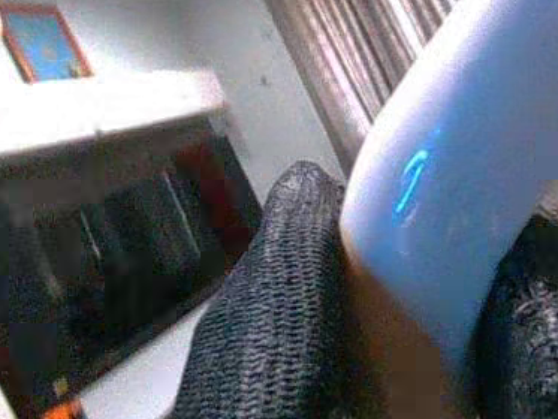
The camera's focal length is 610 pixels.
Q: Work out how far the spot at pixel 519,75 is from the camera's viewpoint.
A: 3.2 centimeters
B: 4.5 centimeters
C: 6.3 centimeters
A: C
Q: Need depth of the spot at pixel 460,160 from the camera.
A: 6.6 centimeters
B: 3.5 centimeters
A: A
Q: Checking: how far is the spot at pixel 458,386 from my camera right now?
A: 13.1 centimeters
B: 7.4 centimeters
A: B
Q: Range to the spot at pixel 497,337?
A: 6.4 centimeters
B: 3.9 centimeters
A: A
